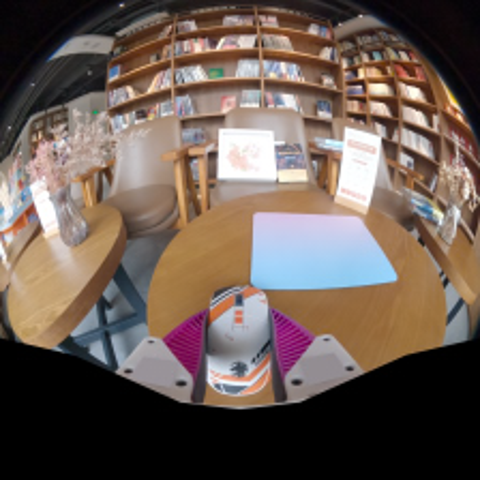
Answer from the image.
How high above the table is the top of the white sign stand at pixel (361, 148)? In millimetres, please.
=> 197 millimetres.
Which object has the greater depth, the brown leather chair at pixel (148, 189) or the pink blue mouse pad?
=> The brown leather chair.
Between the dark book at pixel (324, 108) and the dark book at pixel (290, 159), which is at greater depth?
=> The dark book at pixel (324, 108).
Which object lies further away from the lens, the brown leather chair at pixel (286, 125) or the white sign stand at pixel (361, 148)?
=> The brown leather chair.
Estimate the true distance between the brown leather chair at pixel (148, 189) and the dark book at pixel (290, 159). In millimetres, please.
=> 738 millimetres.
